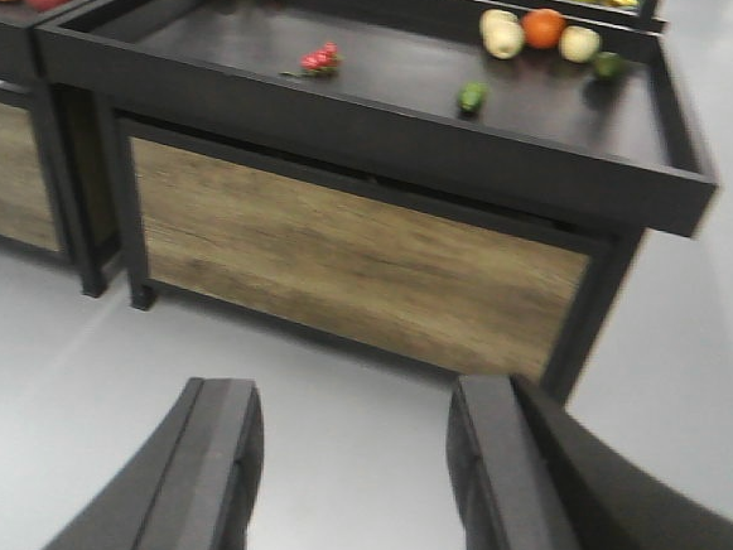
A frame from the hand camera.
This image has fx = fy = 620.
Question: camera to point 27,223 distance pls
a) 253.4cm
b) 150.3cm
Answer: b

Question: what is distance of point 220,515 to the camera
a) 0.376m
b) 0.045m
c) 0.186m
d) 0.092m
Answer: d

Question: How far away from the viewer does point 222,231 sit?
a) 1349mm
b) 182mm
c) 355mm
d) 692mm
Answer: a

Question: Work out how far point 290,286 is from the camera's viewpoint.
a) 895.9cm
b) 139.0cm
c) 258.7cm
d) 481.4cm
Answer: b

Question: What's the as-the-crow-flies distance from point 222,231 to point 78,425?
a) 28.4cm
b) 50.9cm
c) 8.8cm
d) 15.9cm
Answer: b

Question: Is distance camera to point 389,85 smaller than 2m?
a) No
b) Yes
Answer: b

